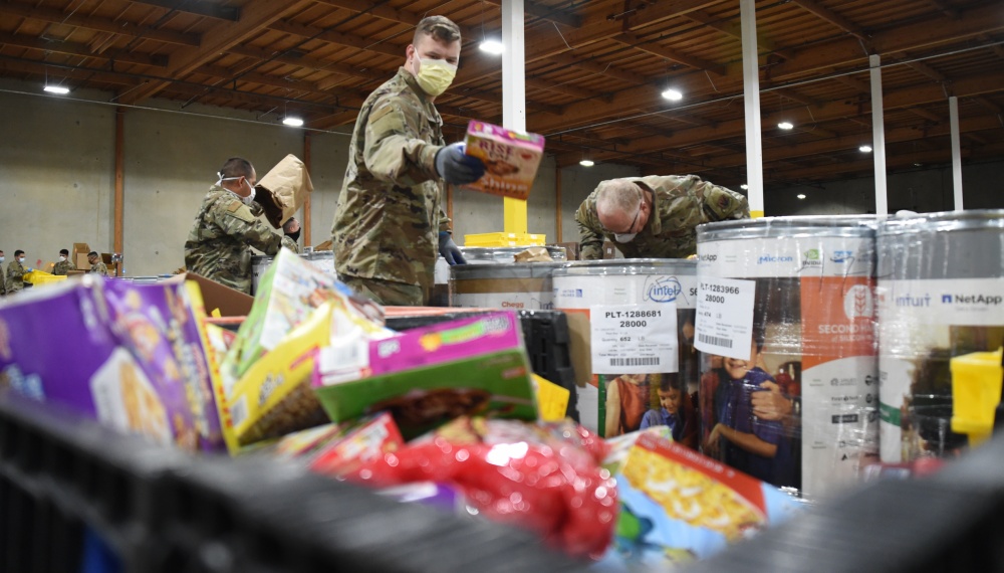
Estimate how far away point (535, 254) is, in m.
2.904
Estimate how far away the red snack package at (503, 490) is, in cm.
63.5
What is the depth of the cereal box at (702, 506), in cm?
88.3
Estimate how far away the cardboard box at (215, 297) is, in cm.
171.8
